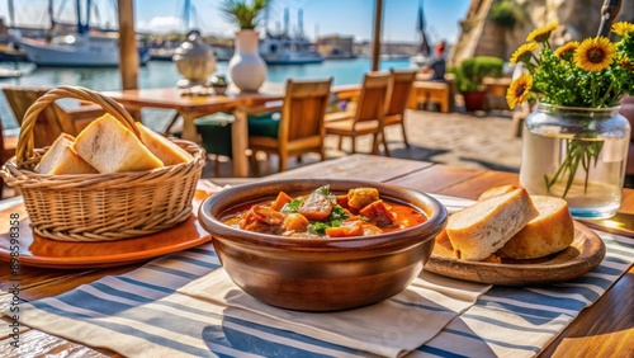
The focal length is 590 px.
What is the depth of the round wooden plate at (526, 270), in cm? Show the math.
Edge pixels: (430, 272), (596, 233)
Actual size ≈ 22.8 cm
Apparent size = √((596 - 430)² + (272 - 233)²) = 171 px
Distance = focal length × actual size / apparent size = 590 × 22.8 / 171 = 78.7 cm
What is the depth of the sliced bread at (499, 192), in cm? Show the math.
Edge pixels: (477, 199), (517, 186)
Actual size ≈ 7.0 cm
Apparent size = √((517 - 477)² + (199 - 186)²) = 42 px
Distance = focal length × actual size / apparent size = 590 × 7.0 / 42 = 98.3 cm
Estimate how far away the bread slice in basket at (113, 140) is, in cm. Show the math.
Edge pixels: (98, 117), (151, 169)
Actual size ≈ 11.1 cm
Apparent size = √((151 - 98)² + (169 - 117)²) = 74 px
Distance = focal length × actual size / apparent size = 590 × 11.1 / 74 = 88.5 cm
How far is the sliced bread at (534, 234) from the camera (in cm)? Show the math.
Edge pixels: (505, 243), (571, 243)
Actual size ≈ 9.5 cm
Apparent size = 571 - 505 = 66 px
Distance = focal length × actual size / apparent size = 590 × 9.5 / 66 = 84.9 cm
